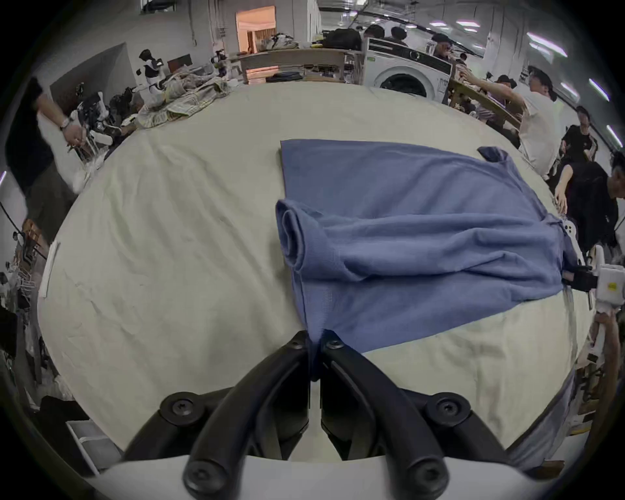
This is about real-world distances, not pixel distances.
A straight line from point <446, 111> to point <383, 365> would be 924 mm long.
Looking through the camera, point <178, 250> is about 158 mm away.
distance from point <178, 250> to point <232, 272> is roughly 72 mm
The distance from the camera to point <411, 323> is 134 mm.
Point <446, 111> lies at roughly 496 mm from the camera.
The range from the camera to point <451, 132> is 342 mm.
